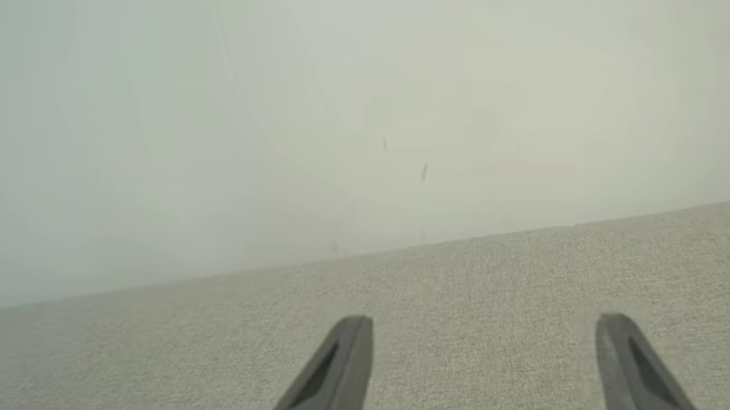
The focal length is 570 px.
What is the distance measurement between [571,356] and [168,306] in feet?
0.988

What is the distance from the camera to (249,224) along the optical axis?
65.2cm

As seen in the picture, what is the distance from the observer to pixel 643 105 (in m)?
0.510

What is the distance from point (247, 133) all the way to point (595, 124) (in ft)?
1.119

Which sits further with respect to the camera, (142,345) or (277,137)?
(277,137)

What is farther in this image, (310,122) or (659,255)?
(310,122)

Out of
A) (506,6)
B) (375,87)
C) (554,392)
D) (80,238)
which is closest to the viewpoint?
(554,392)

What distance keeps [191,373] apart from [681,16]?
0.479 metres

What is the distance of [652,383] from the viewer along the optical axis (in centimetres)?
8.0

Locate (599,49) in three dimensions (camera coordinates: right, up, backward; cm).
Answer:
(21.2, 14.4, -50.0)

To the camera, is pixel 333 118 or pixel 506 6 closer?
pixel 506 6

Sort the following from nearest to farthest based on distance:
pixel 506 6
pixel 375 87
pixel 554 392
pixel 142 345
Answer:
pixel 554 392
pixel 142 345
pixel 506 6
pixel 375 87

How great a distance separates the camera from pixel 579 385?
0.805 feet

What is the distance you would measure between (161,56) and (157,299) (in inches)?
9.55

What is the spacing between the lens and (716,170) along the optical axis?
51.8 centimetres

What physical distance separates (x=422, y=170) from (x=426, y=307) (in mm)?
264

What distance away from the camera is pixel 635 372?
80mm

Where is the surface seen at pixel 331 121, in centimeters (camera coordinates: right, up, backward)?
(-3.0, 8.0, -58.3)

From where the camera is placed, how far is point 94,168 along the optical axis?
0.656 meters

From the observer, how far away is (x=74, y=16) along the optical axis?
1.939ft

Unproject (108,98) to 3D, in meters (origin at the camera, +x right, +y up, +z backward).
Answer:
(-0.239, 0.099, -0.619)

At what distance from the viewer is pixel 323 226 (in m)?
0.637

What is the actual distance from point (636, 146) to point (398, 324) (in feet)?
1.117
